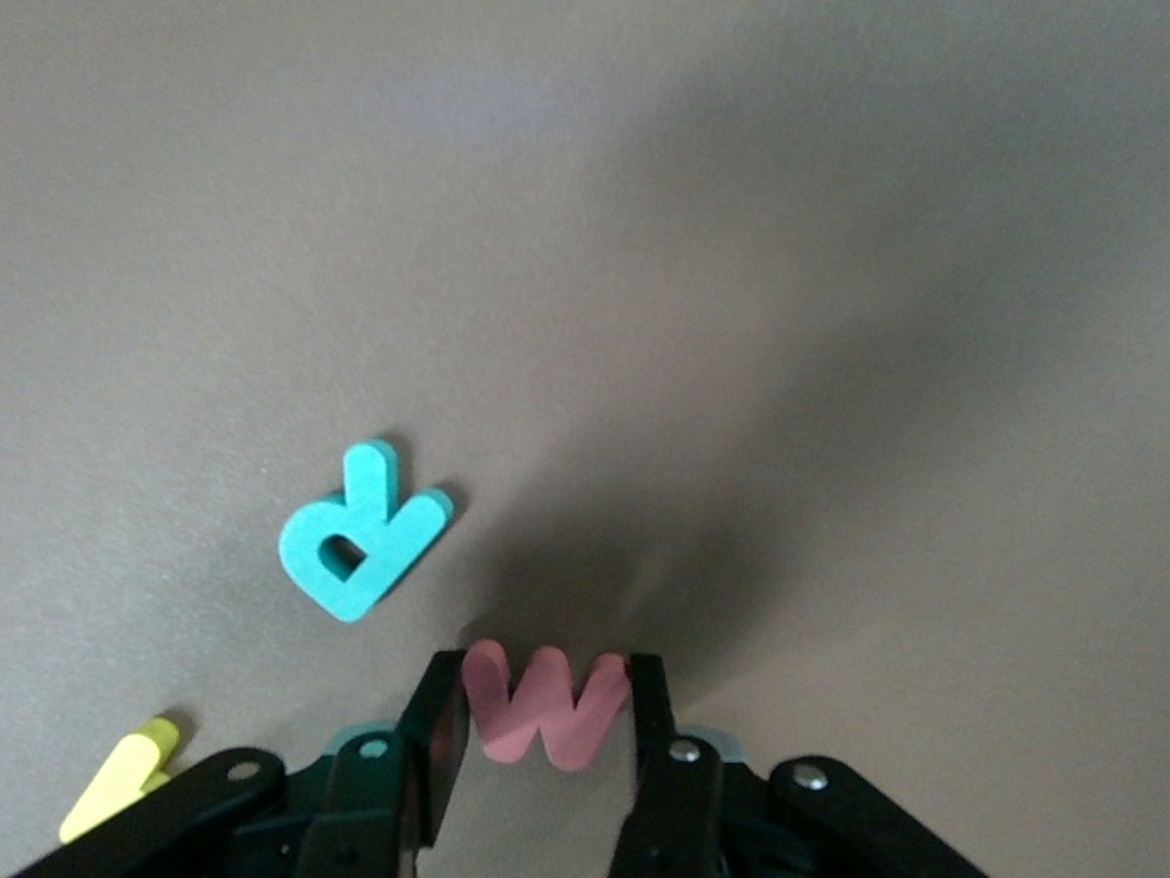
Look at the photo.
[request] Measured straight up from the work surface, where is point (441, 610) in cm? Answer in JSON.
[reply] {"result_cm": 0}
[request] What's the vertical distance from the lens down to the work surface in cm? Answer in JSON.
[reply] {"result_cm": 15}
